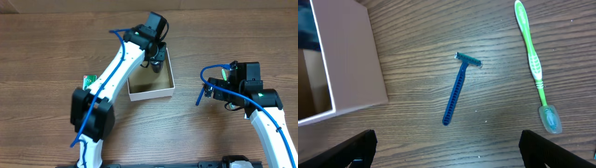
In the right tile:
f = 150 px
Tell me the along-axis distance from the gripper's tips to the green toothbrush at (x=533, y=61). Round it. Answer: 13 cm
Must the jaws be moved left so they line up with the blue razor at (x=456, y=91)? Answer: no
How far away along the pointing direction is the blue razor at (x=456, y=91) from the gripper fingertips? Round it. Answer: 14 cm
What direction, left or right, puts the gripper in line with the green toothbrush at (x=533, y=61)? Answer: right
